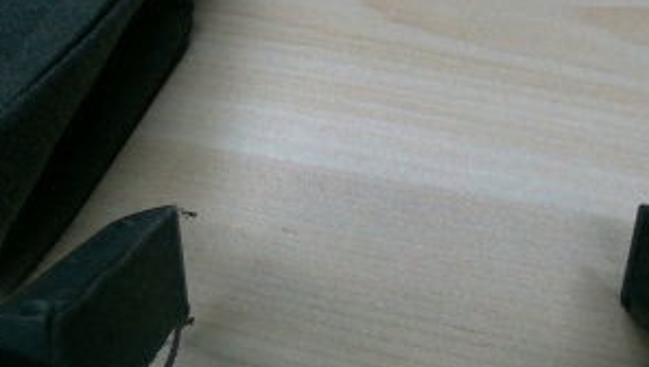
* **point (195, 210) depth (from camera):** 130 millimeters
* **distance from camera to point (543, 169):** 121 millimeters
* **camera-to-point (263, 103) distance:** 145 millimeters
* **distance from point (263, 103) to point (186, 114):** 23 millimeters
